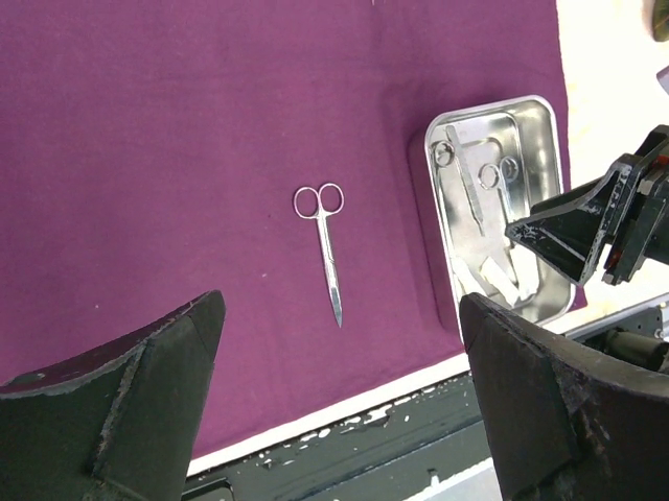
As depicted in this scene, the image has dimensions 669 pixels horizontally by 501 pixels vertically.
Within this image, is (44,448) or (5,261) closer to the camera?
(44,448)

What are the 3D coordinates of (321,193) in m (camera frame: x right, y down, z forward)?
(-0.017, -0.053, 0.380)

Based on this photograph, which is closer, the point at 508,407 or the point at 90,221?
the point at 508,407

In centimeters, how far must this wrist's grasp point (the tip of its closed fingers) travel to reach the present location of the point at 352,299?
25.6

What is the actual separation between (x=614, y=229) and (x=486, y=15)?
277 mm

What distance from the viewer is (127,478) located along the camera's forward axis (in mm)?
84

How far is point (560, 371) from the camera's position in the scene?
81 millimetres

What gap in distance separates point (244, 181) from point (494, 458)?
295mm

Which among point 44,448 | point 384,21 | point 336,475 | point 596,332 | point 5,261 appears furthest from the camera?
point 596,332

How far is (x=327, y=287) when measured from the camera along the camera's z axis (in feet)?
1.287

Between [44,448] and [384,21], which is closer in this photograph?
[44,448]

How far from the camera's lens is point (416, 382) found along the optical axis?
0.446 m

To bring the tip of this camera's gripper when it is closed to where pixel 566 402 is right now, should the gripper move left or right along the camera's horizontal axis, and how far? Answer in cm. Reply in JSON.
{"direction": "right", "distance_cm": 4.3}

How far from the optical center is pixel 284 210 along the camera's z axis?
0.370 meters

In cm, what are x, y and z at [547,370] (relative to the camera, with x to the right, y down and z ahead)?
(4.4, 2.5, 8.6)

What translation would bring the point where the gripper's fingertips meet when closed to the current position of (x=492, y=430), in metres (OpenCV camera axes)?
(0.044, 0.033, -0.031)

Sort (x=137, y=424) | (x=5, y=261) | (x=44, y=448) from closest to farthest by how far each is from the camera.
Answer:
(x=44, y=448)
(x=137, y=424)
(x=5, y=261)

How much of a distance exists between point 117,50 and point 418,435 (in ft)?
1.526

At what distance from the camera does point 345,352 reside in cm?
40.6

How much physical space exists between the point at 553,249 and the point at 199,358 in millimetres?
297

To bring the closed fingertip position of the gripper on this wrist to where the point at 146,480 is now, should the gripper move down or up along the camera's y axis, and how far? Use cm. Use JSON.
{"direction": "down", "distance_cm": 3.3}

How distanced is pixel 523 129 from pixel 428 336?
9.85 inches

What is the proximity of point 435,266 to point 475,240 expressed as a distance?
62 mm

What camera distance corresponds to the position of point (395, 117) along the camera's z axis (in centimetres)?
39.9

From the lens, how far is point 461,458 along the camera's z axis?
0.473m

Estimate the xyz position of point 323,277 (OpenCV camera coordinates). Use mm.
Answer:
(-16, 25, 390)

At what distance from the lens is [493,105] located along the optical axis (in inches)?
15.24
